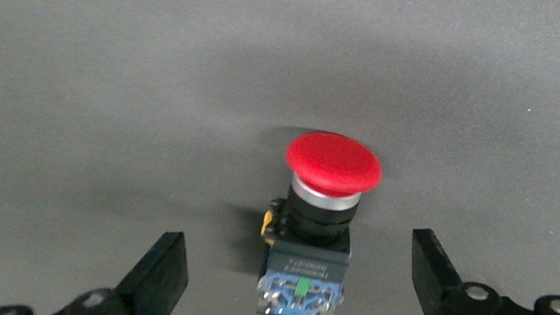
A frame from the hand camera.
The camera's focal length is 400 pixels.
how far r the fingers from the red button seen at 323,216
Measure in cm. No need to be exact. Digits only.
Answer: 2
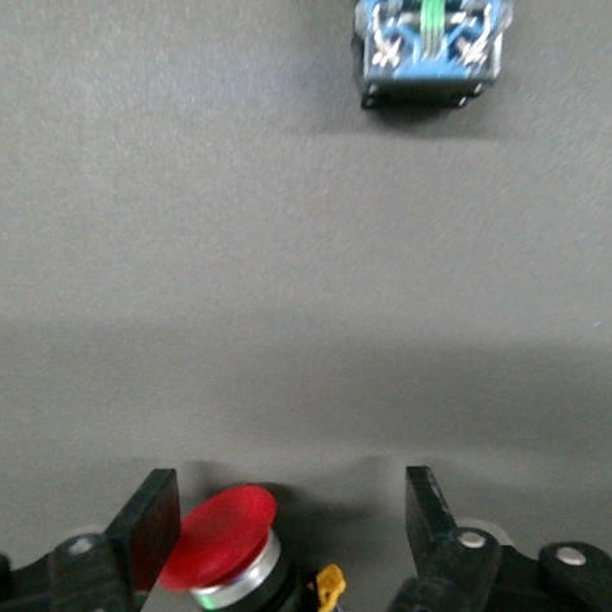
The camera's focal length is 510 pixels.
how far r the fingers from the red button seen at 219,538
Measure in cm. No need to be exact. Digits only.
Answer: 3
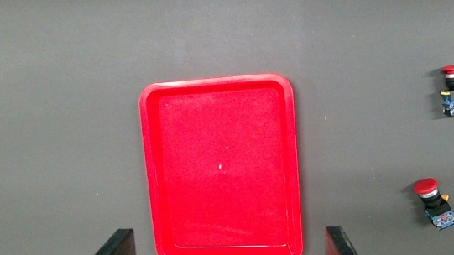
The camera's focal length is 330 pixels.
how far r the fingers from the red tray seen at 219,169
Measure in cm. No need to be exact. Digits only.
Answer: 42
